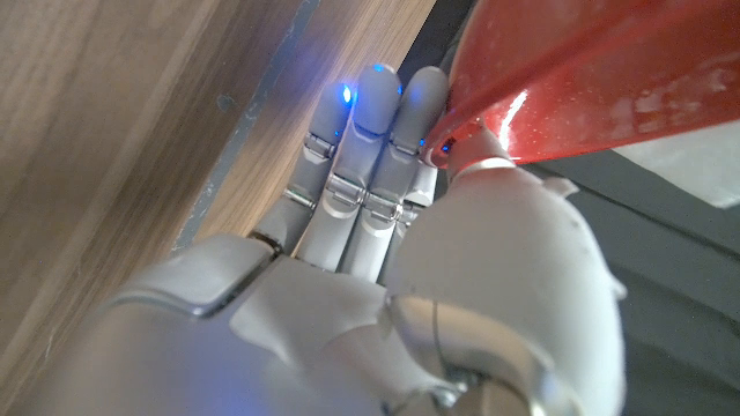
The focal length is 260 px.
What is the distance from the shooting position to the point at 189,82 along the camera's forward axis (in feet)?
0.643

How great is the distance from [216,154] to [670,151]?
0.634 m

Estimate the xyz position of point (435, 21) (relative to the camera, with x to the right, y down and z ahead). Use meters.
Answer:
(0.118, -0.354, 0.502)

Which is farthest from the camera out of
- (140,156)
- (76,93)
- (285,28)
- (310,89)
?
(310,89)

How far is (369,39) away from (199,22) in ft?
0.834

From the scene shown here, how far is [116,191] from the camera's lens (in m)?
0.188

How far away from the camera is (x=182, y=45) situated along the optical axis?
0.180 metres

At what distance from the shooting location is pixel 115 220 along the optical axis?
0.197 metres

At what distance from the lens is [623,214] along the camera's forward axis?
41.0 cm

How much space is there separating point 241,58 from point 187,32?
1.77 inches

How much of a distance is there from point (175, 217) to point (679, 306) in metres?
0.677

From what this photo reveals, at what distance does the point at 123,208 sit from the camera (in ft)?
0.648

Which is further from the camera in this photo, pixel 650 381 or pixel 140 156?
pixel 650 381

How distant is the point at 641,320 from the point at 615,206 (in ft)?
0.549

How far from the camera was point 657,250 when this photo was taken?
1.308ft

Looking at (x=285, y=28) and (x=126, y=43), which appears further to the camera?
(x=285, y=28)

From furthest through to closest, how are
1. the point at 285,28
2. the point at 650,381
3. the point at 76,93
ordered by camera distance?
the point at 650,381
the point at 285,28
the point at 76,93

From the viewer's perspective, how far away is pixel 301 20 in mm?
256

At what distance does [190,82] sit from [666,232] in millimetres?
636

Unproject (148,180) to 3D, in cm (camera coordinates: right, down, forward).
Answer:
(-18.0, -2.7, 20.5)

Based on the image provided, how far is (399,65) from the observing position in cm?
50.9

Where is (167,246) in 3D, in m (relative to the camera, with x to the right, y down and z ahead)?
(-0.201, 0.027, 0.249)

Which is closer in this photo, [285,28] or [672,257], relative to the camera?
[285,28]
